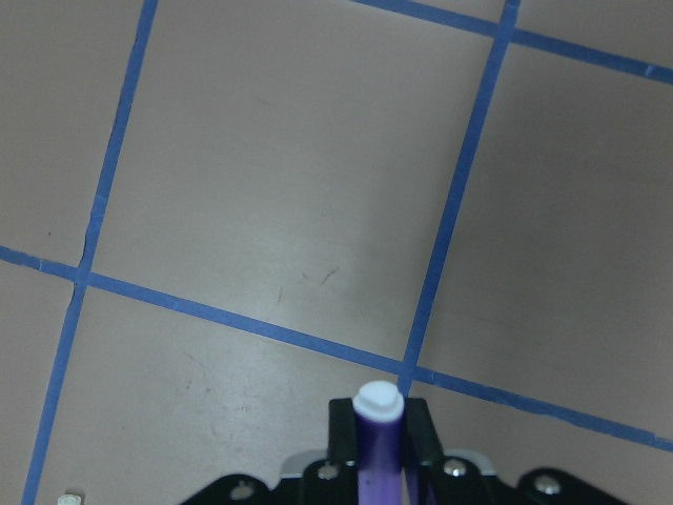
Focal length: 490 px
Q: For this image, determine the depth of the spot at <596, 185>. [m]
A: ~0.332 metres
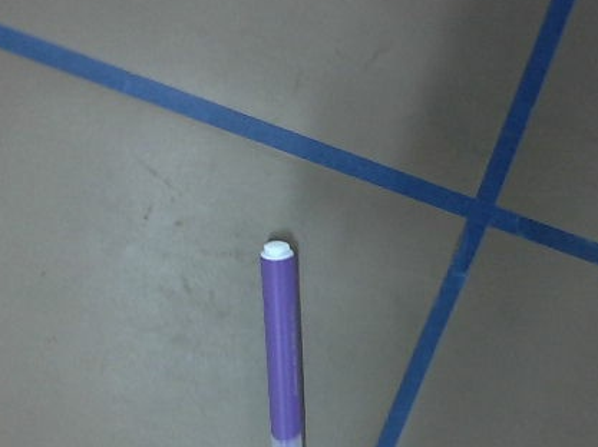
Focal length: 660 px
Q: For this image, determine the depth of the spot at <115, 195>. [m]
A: ~0.322 metres
